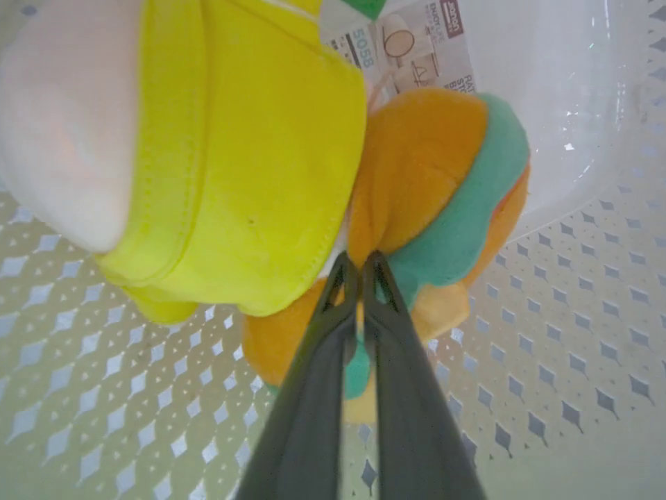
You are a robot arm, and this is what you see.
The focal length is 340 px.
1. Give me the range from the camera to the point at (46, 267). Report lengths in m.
0.149 m.
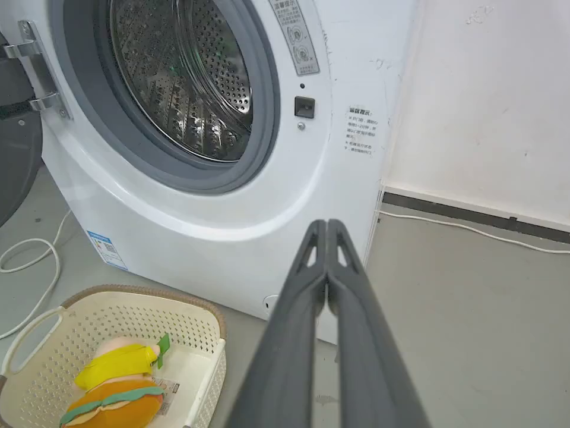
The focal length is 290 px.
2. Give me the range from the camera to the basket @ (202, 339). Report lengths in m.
0.573 m.
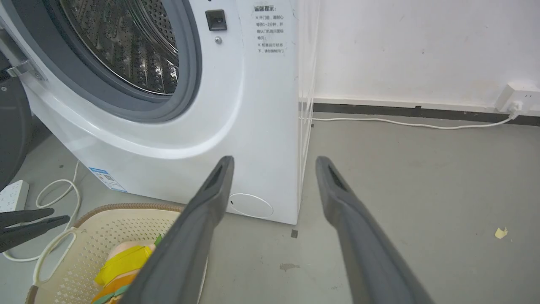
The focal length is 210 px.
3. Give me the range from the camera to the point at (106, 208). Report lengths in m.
0.471 m.
